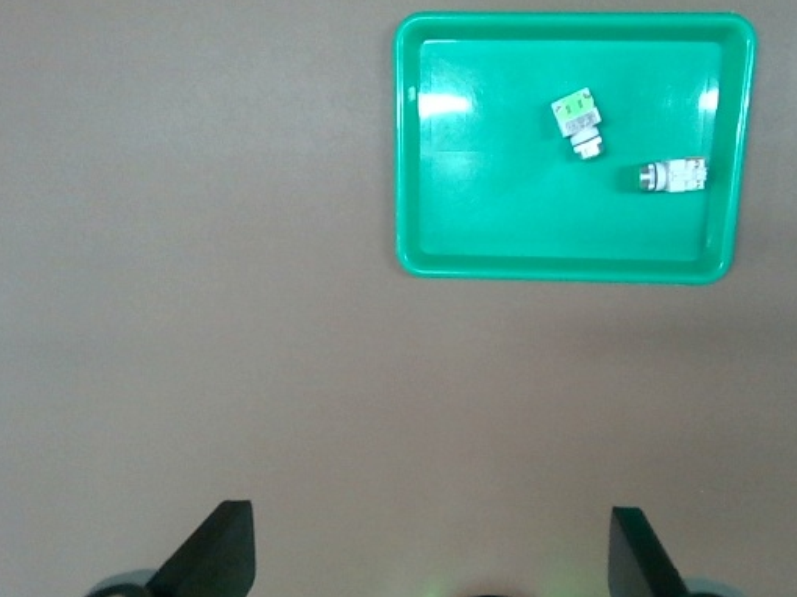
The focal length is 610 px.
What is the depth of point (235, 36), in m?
0.598
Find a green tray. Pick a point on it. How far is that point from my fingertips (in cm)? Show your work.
Where the fingertips would meet: at (432, 542), depth ≈ 16.4 cm
Green tray: at (408, 150), depth ≈ 60.5 cm
Ahead = object depth - fingertip depth = 60.5 - 16.4 = 44.1 cm
Right of the fingertips ≈ -5.2 cm
Down from the fingertips ≈ -22.4 cm
Straight-line distance = √(ahead² + right² + down²) = √(44.1² + (-5.2)² + (-22.4)²) = 49.7 cm
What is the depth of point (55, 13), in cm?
60.1
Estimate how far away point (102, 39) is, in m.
0.605
